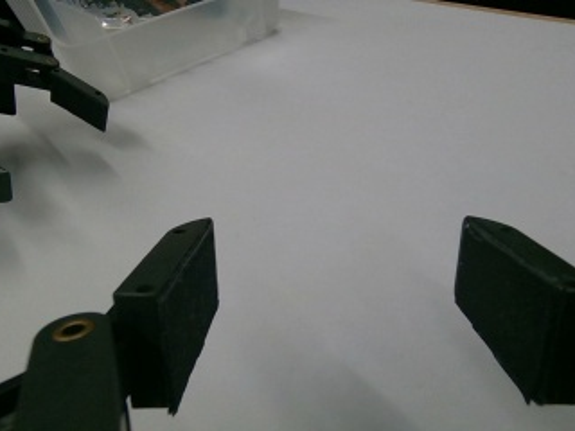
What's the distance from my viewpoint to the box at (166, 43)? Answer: It's about 34 centimeters away.
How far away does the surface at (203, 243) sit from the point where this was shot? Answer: That's 9 centimeters.
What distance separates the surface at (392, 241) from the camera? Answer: I'd estimate 18 centimeters.
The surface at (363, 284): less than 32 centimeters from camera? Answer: yes
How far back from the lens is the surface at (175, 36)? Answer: Close to 34 centimeters.
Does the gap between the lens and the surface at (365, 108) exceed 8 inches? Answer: yes
